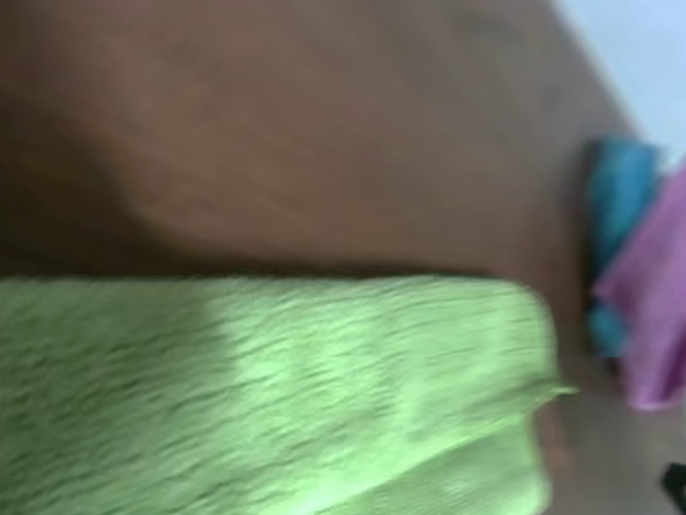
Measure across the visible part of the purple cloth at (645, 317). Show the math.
True size ≈ 20.8 cm
Opposite edges: (628, 402), (676, 174)
Apparent size = √((676 − 628)² + (402 − 174)²) = 233 px
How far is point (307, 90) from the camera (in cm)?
22.6
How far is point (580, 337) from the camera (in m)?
0.464
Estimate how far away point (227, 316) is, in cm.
16.3
